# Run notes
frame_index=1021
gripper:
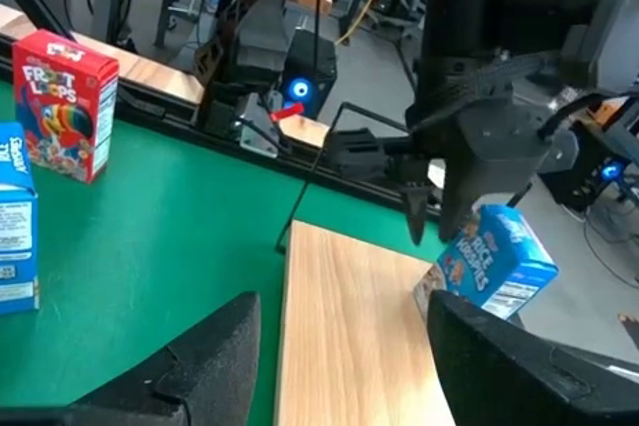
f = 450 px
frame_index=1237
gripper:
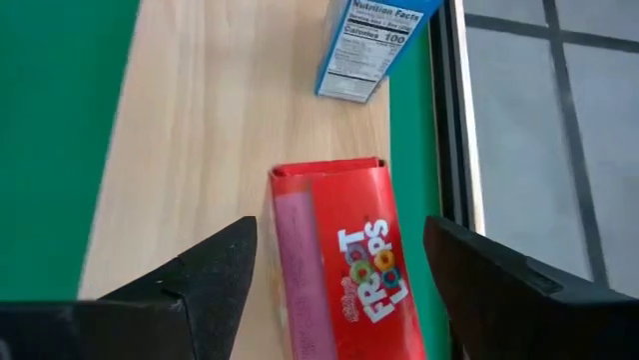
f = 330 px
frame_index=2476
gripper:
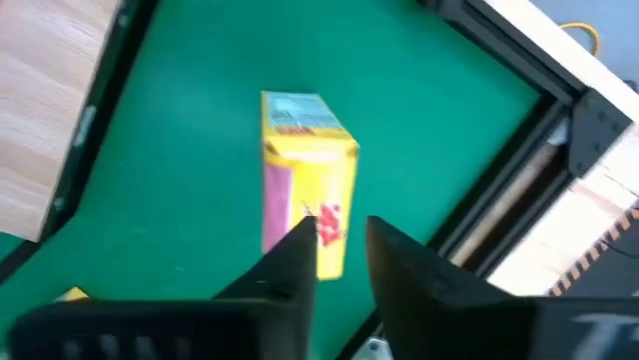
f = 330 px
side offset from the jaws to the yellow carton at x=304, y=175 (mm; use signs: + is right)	-16
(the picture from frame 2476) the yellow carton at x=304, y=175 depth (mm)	135
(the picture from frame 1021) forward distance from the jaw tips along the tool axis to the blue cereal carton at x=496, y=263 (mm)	233
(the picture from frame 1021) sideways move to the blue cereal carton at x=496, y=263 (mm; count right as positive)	+136
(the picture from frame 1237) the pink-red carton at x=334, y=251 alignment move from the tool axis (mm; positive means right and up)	-5, -2
